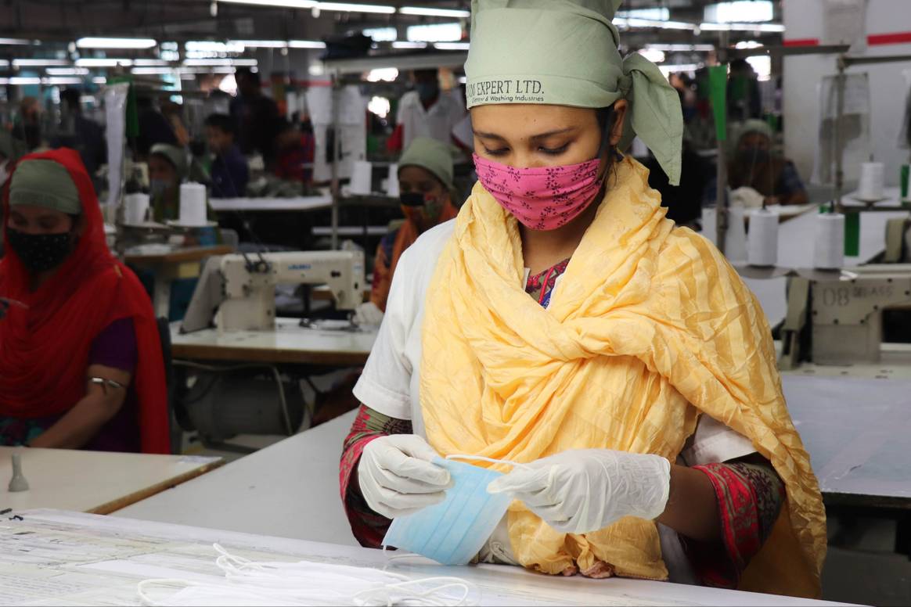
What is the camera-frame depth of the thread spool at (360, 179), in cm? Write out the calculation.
Edges: (362, 160), (360, 195)
Physical span parallel to the image plane ≈ 19.6 cm
Span in the image = √((362 − 360)² + (195 − 160)²) = 35 px
Focal length ≈ 1010 px
Distance = focal length × physical span ÷ span in the image = 1010 × 19.6 ÷ 35 = 565.6 cm
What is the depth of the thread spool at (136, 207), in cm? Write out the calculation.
Edges: (136, 192), (136, 225)
Physical span parallel to the image plane ≈ 15.7 cm
Span in the image = 225 − 192 = 33 px
Distance = focal length × physical span ÷ span in the image = 1010 × 15.7 ÷ 33 = 480.5 cm
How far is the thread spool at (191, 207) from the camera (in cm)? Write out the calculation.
Edges: (194, 182), (193, 226)
Physical span parallel to the image plane ≈ 20.2 cm
Span in the image = √((194 − 193)² + (226 − 182)²) = 44 px
Distance = focal length × physical span ÷ span in the image = 1010 × 20.2 ÷ 44 = 463.7 cm
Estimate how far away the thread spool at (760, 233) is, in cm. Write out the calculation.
Edges: (763, 207), (761, 267)
Physical span parallel to the image plane ≈ 19.4 cm
Span in the image = √((763 − 761)² + (267 − 207)²) = 60 px
Distance = focal length × physical span ÷ span in the image = 1010 × 19.4 ÷ 60 = 326.6 cm
